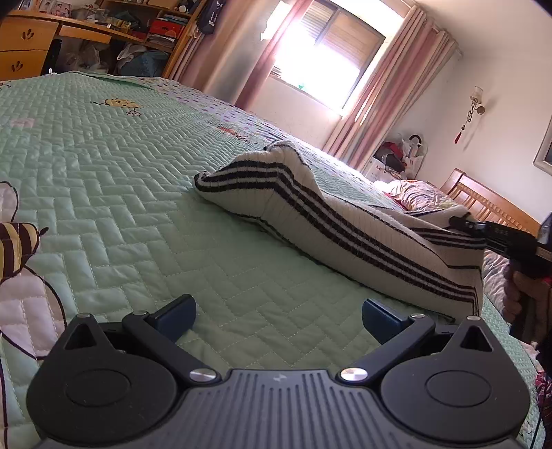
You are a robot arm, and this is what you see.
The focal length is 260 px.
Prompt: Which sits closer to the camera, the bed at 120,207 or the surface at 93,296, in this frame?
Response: the surface at 93,296

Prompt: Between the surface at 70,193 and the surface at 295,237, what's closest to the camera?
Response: the surface at 70,193

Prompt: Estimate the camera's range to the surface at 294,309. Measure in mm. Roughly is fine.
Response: 181 mm

